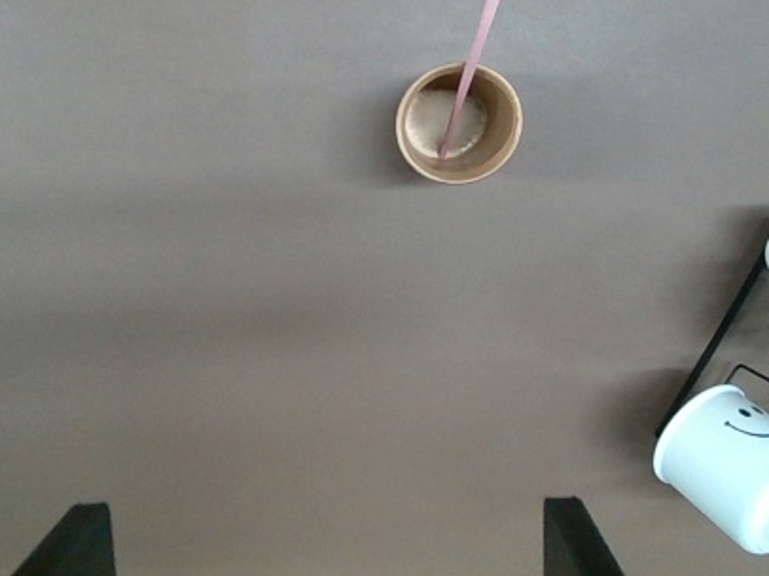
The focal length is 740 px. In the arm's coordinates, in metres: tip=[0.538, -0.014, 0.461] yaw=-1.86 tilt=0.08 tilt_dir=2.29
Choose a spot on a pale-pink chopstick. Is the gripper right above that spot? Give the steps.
Pale-pink chopstick: at (468, 69)
Spot straight below the gripper: (385, 212)
Error right in the image ≈ 0.059 m
Error up in the image ≈ 0.111 m
Image right, in the arm's axes = (cos(yaw), sin(yaw)) = (cos(-1.86), sin(-1.86)) = (-0.285, -0.958)
Image up, in the arm's axes = (-sin(yaw), cos(yaw)) = (0.958, -0.285)
Move = error right * image right + error up * image up = 0.059 * (-0.285, -0.958) + 0.111 * (0.958, -0.285) = (0.090, -0.088) m
Goal = tip + move = (0.538, -0.014) + (0.090, -0.088) = (0.628, -0.102) m
Length of the move = sqrt(0.090^2 + (-0.088)^2) = 0.126 m
Lined up (within 0.02 m)? 0.126 >= 0.02, so no
